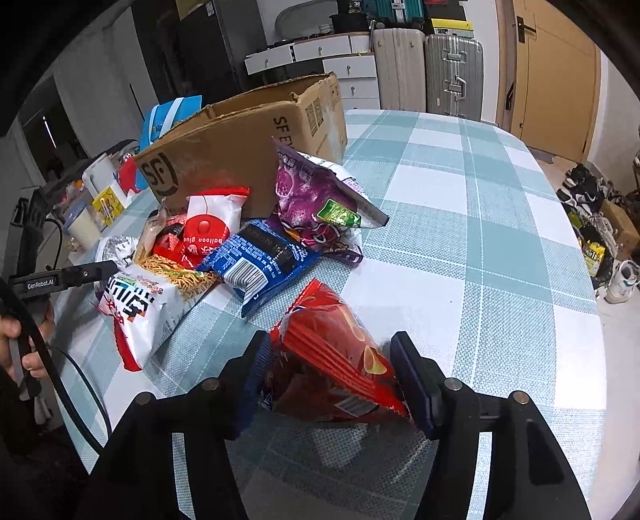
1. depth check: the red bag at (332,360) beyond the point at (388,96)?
no
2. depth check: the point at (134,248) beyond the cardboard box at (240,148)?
yes
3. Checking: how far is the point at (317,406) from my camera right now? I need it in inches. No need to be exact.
4
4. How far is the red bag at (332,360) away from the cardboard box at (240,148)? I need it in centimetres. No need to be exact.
18
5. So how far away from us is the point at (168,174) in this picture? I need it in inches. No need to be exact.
8
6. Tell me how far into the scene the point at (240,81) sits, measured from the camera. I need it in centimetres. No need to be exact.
169
